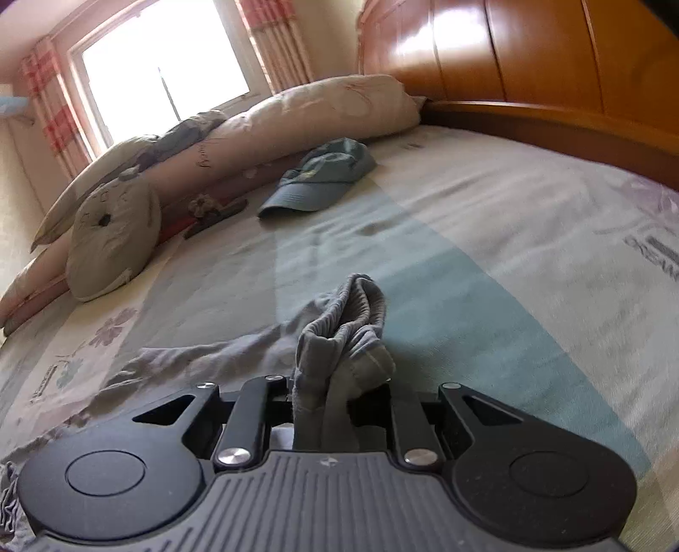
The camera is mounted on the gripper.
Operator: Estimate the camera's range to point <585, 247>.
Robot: 19.5 cm
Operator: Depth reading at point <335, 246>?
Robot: 35.7 cm
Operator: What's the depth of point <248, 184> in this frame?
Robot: 77.4 cm
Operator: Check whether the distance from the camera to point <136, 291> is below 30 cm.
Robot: nope
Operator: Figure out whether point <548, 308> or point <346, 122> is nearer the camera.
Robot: point <548, 308>
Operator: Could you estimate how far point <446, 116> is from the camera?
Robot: 72.4 cm
